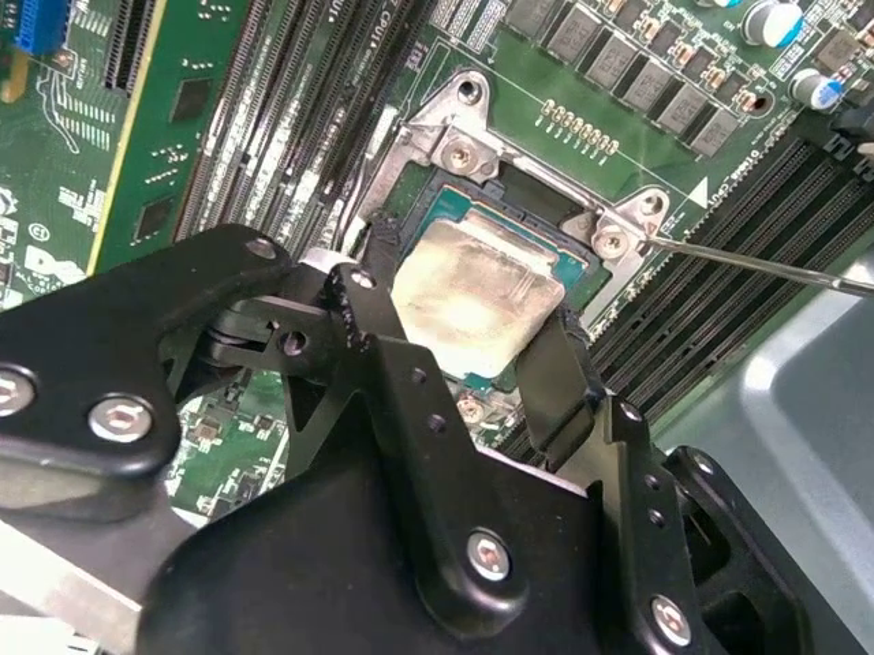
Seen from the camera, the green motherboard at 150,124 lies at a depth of 10cm.
